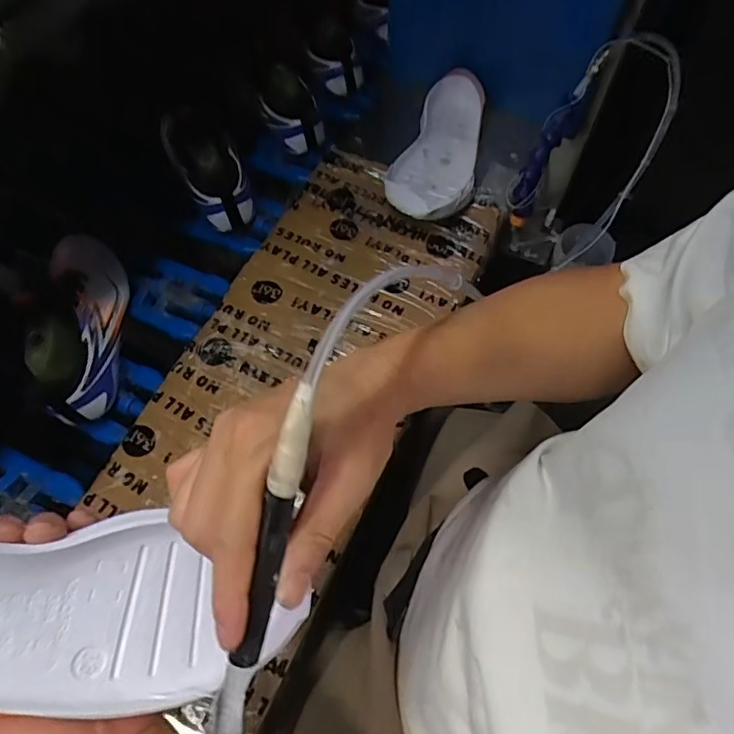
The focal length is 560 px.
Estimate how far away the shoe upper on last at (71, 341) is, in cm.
60.3
